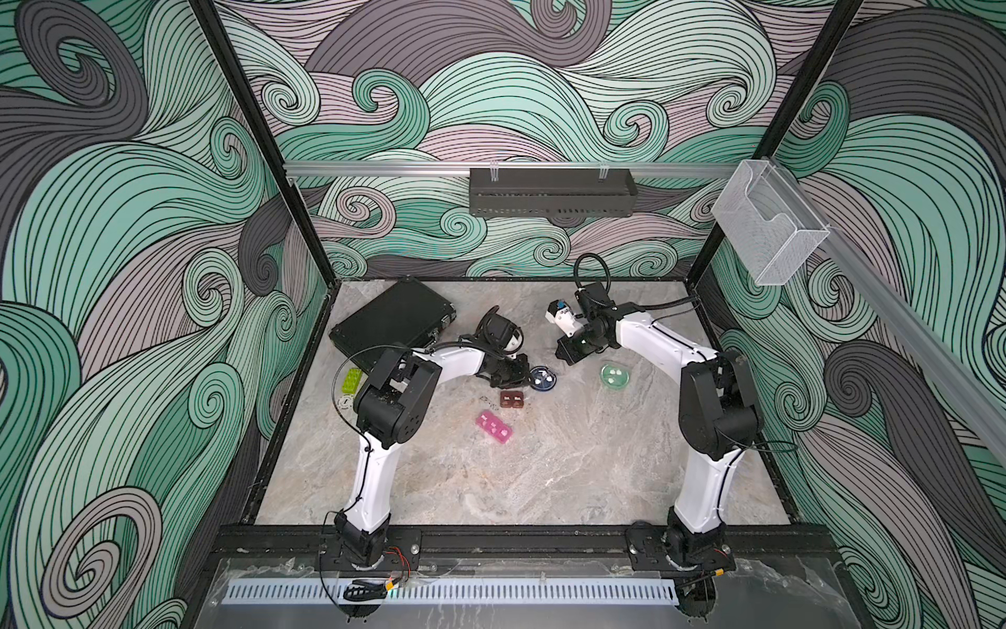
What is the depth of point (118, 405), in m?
0.575
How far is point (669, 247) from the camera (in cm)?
119.7
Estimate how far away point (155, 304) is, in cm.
63.3
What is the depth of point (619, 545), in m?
0.764
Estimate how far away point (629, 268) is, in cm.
125.3
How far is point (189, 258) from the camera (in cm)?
70.4
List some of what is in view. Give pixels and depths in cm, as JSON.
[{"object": "white slotted cable duct", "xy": [405, 592], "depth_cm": 71.2}, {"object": "black front base rail", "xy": [528, 539], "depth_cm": 77.3}]
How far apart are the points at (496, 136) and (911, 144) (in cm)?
74.9
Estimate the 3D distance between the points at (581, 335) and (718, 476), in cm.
35.9
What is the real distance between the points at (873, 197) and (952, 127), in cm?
13.5
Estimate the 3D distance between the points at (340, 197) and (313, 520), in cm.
79.7
